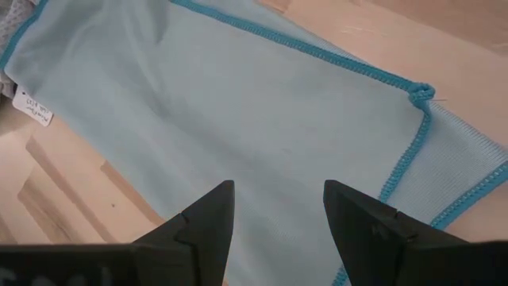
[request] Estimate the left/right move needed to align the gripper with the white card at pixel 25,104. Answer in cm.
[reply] The horizontal offset in the image from the tool tip to the white card at pixel 25,104 is 25.7 cm left.
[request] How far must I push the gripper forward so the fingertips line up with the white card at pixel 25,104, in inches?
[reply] Ignoring sideways offset, the white card at pixel 25,104 is ahead of the fingertips along the approach axis by 6.8 in.
